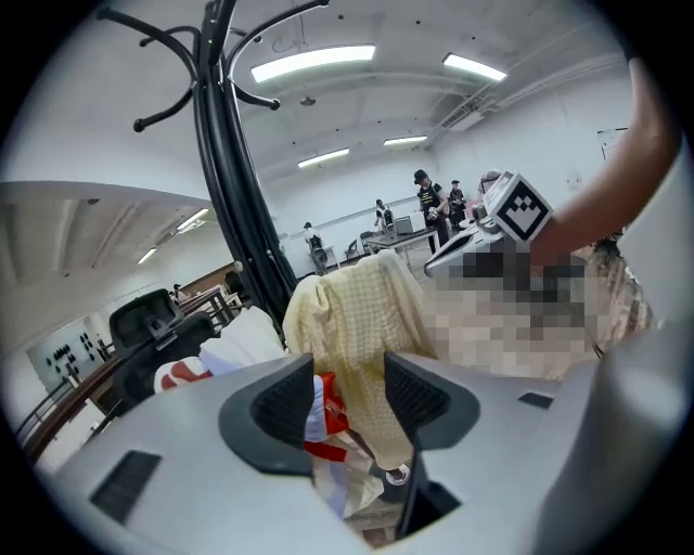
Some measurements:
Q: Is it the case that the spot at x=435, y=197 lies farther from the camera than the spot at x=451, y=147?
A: no
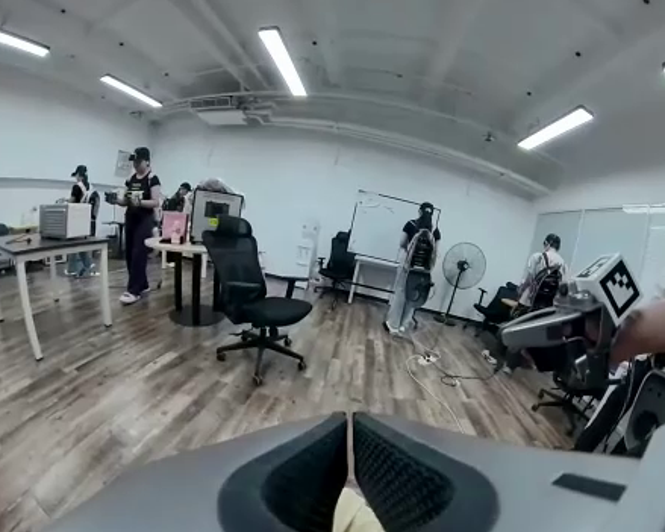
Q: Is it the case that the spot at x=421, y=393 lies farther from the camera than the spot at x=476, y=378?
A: no
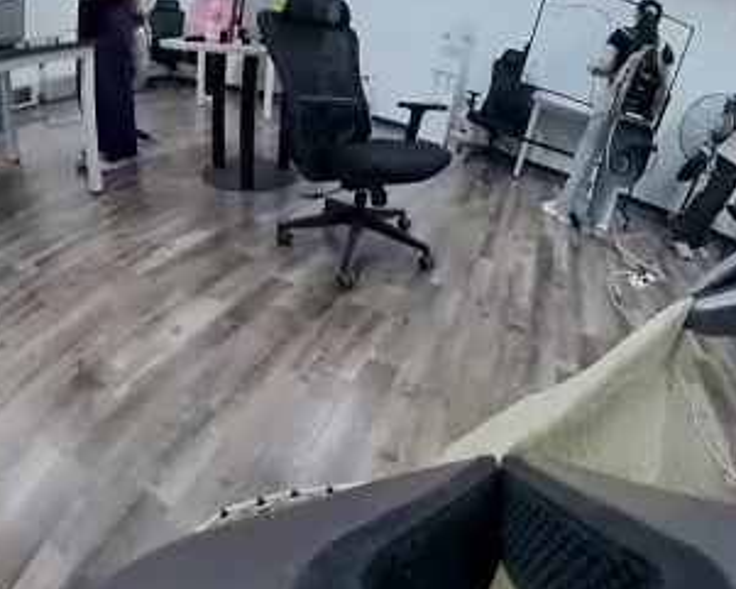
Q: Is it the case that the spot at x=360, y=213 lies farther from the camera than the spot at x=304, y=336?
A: yes
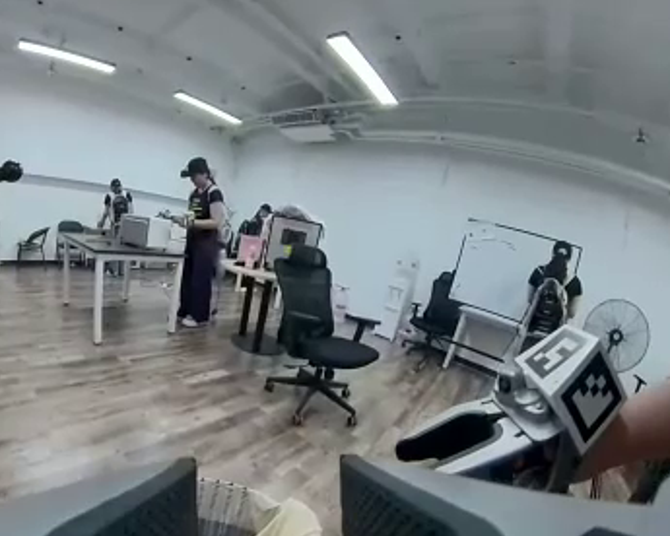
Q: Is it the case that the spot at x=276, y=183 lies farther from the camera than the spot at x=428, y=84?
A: yes
